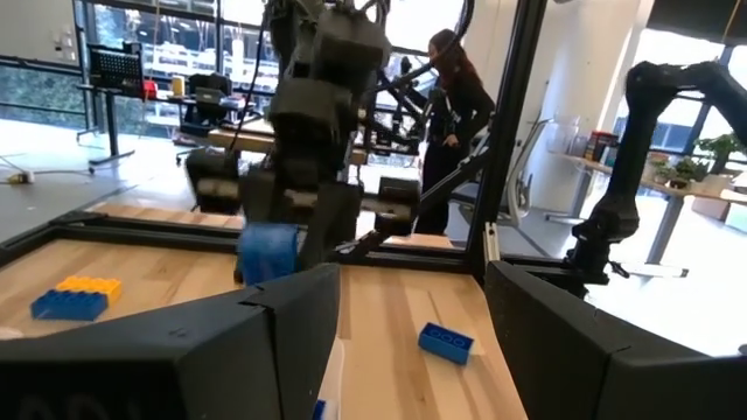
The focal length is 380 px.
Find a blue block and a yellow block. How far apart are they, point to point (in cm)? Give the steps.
Blue block: pixel (441, 342), depth ≈ 48.0 cm
Yellow block: pixel (107, 286), depth ≈ 48.6 cm
Offset in the image plane ≈ 43.7 cm
Depth offset = 48.6 − 48.0 = 0.6 cm
Straight-line distance = √(offset in the image plane² + depth offset²) = √(43.7² + 0.6²) = 43.7 cm
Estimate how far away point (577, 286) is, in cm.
75.6
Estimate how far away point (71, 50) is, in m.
3.83
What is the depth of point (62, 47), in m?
3.81
